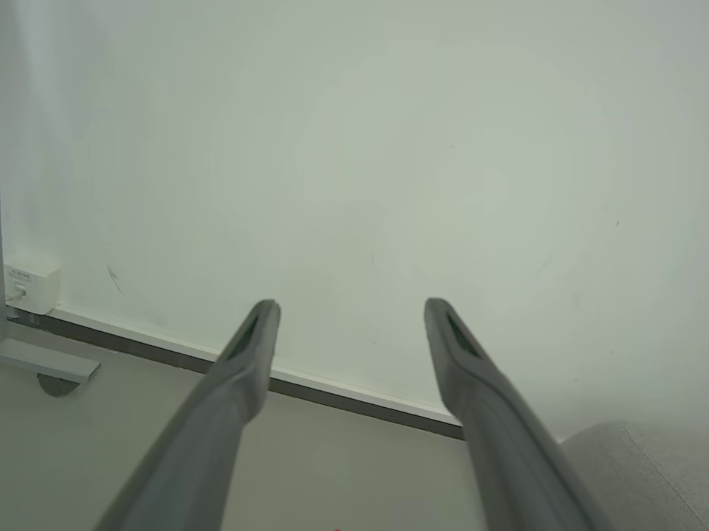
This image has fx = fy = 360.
Prompt: For this image, determine the depth of point x=181, y=65. No need to be exact.
Response: 22 inches

Prompt: Is point x=653, y=239 nearer than 59 inches to the camera or not? (Y/N)
Response: Y

Prompt: Point x=537, y=85 vs point x=699, y=493: is the first one nearer the camera? (Y/N)
Response: N

Prompt: Tell me the distance from the viewpoint to point x=579, y=375. No need to be exact.
Response: 33 inches

Prompt: Find the distance between point x=572, y=354 and the camera. No need to be exact.
Response: 32 inches

